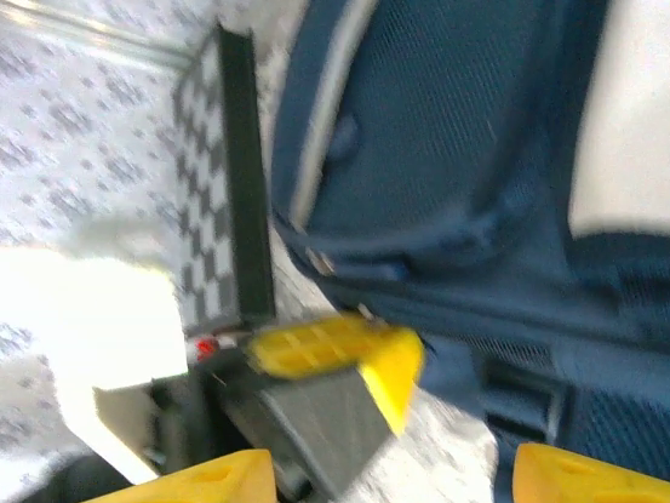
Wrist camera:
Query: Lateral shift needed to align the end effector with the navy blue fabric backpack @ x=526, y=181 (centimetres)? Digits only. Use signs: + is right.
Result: 4.2
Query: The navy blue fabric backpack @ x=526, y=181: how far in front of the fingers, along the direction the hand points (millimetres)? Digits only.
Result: 81
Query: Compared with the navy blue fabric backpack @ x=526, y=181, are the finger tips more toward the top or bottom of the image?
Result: bottom
